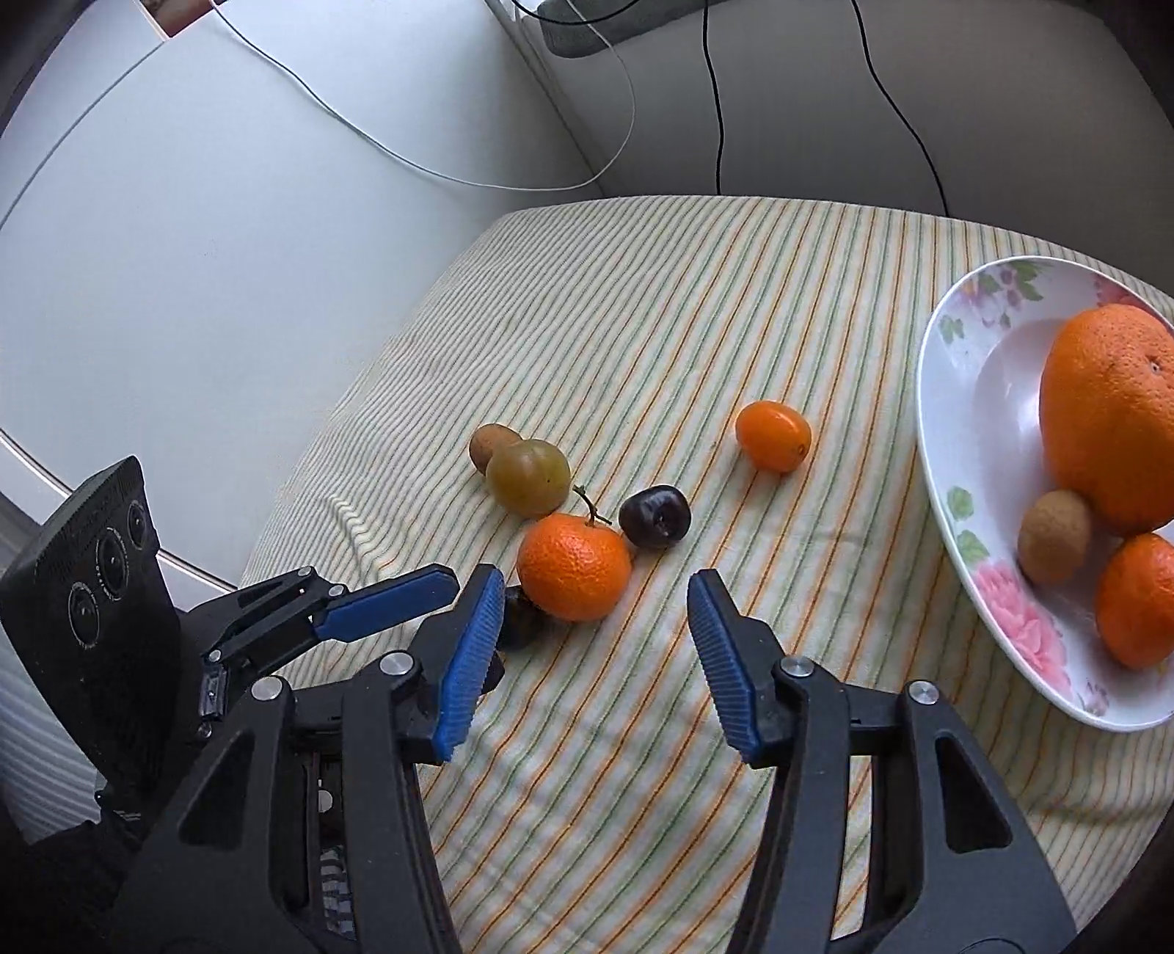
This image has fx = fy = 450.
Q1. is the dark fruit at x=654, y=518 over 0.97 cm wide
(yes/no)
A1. Yes.

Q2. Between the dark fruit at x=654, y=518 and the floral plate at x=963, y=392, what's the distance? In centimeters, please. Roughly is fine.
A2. 12 cm.

